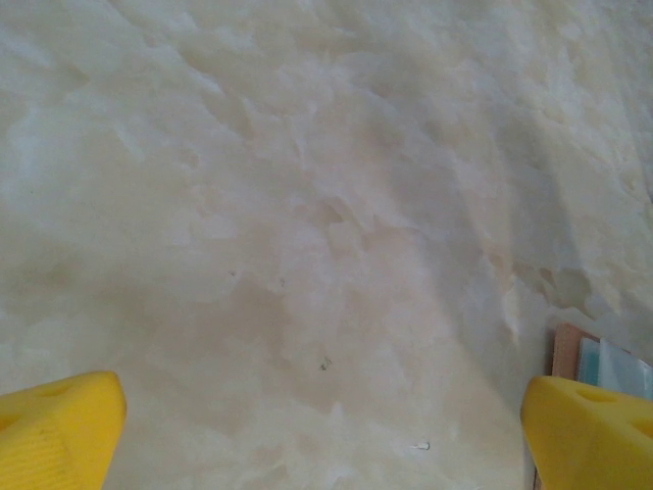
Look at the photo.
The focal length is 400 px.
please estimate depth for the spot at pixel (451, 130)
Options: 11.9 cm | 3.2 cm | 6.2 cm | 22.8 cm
22.8 cm
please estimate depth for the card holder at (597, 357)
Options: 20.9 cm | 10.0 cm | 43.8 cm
20.9 cm
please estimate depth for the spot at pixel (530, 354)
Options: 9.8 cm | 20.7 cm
20.7 cm
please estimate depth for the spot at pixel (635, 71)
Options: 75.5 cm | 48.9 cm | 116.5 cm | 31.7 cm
31.7 cm
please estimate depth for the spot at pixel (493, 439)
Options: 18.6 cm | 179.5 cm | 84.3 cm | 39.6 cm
18.6 cm
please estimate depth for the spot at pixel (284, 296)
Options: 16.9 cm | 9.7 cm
16.9 cm
